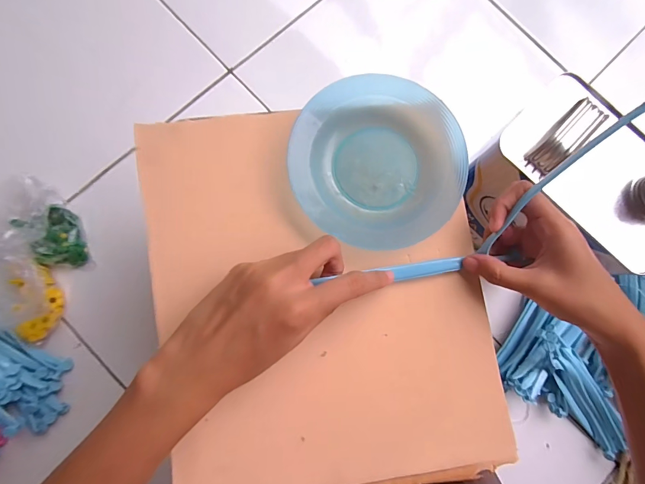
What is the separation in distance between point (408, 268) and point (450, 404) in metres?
0.100

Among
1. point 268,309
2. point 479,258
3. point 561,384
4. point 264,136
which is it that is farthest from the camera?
point 561,384

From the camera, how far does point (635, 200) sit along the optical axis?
277 millimetres

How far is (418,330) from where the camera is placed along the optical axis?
0.265 meters

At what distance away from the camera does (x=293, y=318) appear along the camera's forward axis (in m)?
0.213

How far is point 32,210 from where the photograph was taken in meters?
0.486

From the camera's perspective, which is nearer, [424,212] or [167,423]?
[167,423]

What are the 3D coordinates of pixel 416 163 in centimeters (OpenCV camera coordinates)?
(7.5, -6.3, 27.4)

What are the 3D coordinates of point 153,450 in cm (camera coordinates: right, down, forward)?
(-9.3, 11.7, 22.3)

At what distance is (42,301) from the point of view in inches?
18.35

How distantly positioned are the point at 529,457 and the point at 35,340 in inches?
26.21

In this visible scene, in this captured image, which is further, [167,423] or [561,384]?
[561,384]

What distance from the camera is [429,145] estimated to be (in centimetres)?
26.9

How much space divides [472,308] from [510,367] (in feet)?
0.920

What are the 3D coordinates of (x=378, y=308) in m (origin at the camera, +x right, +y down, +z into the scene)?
(0.043, 0.049, 0.269)

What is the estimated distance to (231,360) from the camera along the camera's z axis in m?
0.219

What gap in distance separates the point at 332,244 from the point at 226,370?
0.097 metres

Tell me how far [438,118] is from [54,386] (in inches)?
21.75

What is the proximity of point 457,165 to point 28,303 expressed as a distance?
494mm

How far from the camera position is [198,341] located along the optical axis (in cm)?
22.5

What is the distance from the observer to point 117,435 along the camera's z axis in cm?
22.2

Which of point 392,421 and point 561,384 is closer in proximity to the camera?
point 392,421

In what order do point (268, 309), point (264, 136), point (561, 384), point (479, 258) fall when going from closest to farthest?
point (268, 309) < point (479, 258) < point (264, 136) < point (561, 384)
